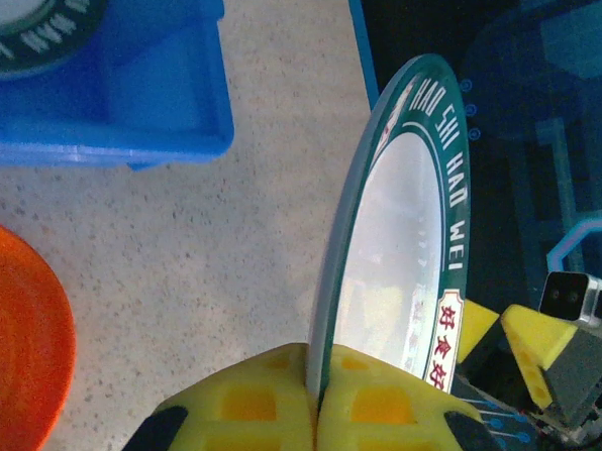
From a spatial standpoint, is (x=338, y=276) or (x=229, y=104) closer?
(x=338, y=276)

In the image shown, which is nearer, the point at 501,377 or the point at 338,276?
the point at 338,276

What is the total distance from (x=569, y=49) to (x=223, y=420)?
2.055 feet

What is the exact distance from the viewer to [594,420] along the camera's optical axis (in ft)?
0.826

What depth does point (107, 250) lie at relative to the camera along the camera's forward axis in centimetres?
25.0

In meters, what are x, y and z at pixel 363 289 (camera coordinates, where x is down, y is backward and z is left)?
(0.024, -0.146, -0.023)

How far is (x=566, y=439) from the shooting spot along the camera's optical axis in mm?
286

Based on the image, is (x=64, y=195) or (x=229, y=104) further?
(x=64, y=195)

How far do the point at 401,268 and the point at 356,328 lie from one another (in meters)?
0.042

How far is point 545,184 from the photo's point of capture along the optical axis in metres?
0.546

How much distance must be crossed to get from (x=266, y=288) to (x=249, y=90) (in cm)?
18.9

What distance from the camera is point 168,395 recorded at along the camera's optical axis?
27.2cm

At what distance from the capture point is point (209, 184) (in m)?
0.323

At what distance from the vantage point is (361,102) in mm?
575

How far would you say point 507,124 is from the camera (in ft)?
1.830

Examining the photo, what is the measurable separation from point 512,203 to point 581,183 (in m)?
0.089

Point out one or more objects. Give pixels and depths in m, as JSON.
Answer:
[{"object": "plate", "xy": [400, 253], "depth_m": 0.171}]

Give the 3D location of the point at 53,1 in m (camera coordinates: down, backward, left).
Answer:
(-0.123, -0.216, 0.136)
